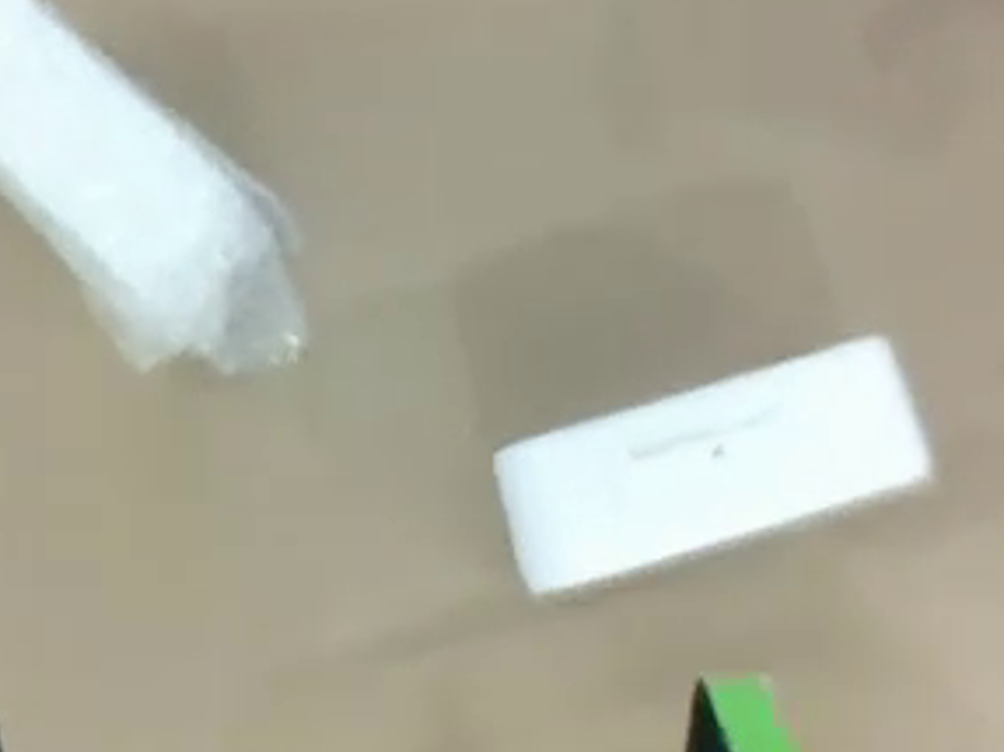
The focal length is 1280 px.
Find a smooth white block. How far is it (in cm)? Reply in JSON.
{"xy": [617, 494], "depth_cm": 38.2}
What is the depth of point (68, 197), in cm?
41.1
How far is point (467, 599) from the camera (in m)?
0.45
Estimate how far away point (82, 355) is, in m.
0.48
